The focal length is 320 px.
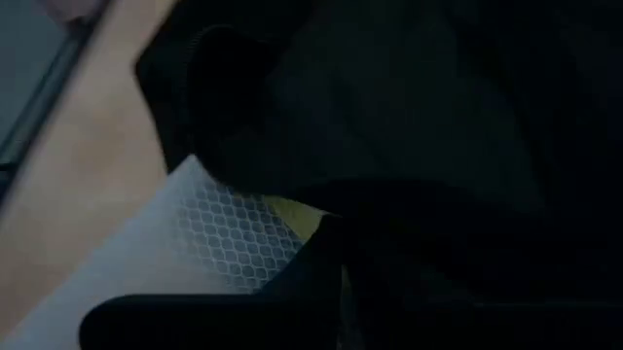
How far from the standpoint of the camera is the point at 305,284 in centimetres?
6.1

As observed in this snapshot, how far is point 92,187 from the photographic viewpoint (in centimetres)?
18.5

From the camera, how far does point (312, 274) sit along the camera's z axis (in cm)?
6.6

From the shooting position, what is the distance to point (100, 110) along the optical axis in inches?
8.57

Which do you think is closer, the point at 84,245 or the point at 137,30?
the point at 84,245

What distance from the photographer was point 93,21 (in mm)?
280

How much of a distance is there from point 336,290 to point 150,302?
0.114 ft

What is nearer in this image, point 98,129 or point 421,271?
point 421,271

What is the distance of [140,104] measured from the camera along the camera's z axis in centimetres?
21.1

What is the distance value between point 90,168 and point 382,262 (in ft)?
0.649

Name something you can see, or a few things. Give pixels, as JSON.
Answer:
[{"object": "backpack", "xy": [389, 117]}]

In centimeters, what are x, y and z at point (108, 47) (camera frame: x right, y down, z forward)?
(-16.7, -10.4, 25.3)

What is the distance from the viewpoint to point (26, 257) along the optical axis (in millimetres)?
172

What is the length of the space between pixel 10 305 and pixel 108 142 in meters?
0.099

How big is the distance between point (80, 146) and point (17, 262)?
0.075 m

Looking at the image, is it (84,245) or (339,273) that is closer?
(339,273)

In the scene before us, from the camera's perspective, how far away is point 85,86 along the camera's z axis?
0.236m

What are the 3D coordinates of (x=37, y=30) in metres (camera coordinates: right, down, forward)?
(-0.265, -0.139, 0.299)
